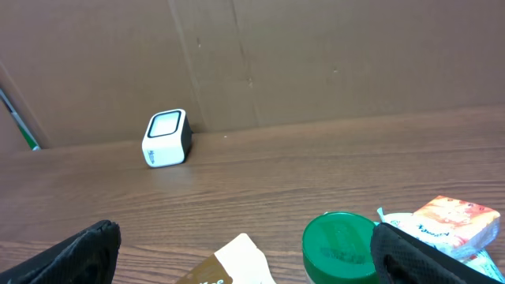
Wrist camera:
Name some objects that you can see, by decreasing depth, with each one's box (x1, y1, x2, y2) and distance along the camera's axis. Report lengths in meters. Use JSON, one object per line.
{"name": "white cube device", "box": [142, 109, 193, 167], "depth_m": 0.544}
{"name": "brown and white packet", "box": [176, 234, 275, 284], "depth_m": 0.287}
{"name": "orange soap package", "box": [398, 196, 500, 259], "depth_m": 0.218}
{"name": "green lidded container", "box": [302, 212, 380, 284], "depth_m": 0.198}

